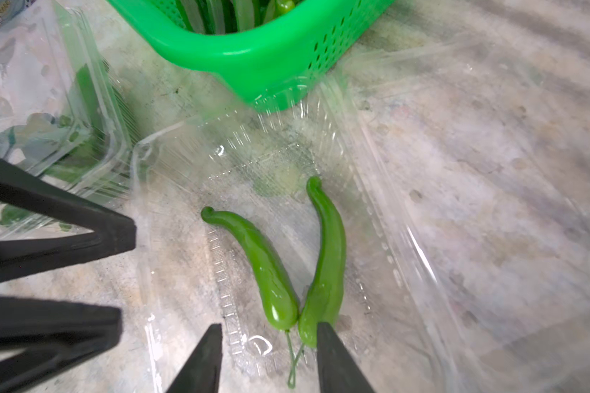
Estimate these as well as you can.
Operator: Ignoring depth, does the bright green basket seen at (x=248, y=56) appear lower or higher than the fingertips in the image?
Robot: higher
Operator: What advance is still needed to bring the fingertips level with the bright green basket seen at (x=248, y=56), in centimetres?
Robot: 5.6cm
